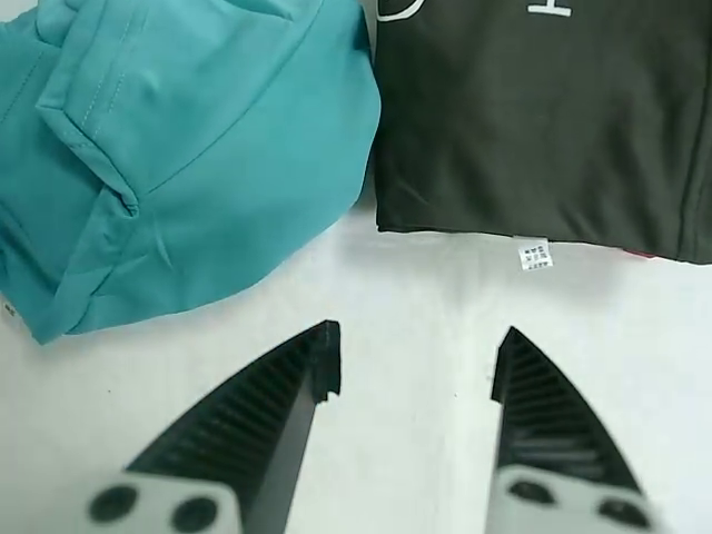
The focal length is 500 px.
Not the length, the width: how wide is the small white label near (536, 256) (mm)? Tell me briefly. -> Just about 13 millimeters.
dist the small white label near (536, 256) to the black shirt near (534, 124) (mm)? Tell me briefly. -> About 57 millimeters apart.
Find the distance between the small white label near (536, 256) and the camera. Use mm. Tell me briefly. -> Approximately 218 millimeters.
